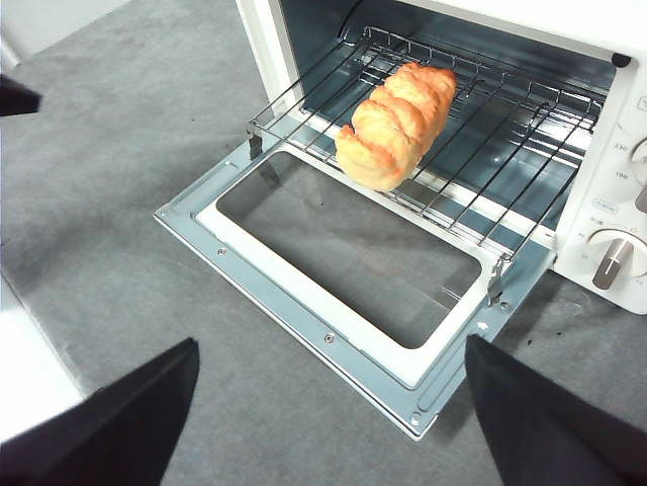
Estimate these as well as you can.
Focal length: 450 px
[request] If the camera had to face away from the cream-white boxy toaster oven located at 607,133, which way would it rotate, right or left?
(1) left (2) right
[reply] (1)
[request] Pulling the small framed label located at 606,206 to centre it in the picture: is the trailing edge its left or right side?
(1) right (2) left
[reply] (1)
